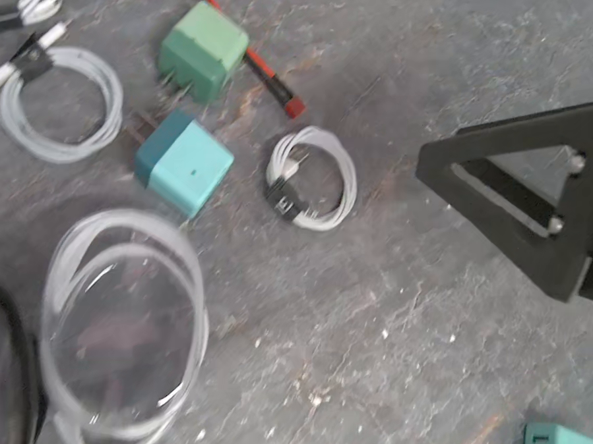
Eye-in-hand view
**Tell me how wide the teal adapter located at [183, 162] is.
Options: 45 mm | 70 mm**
45 mm

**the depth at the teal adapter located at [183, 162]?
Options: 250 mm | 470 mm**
250 mm

